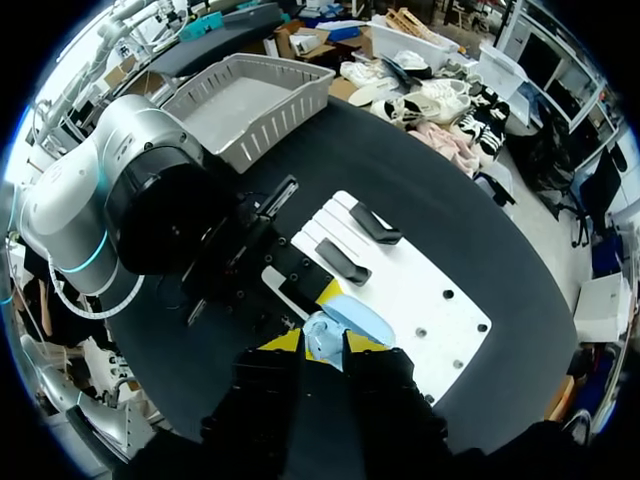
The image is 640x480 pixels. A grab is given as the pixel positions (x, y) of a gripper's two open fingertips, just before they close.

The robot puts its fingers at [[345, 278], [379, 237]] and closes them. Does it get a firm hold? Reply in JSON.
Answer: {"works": false, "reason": "finger_hits_object"}

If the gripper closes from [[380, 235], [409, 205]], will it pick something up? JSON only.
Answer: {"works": false, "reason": "finger_hits_object"}

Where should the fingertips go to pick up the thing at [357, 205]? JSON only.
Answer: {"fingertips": [[361, 241], [383, 217]]}

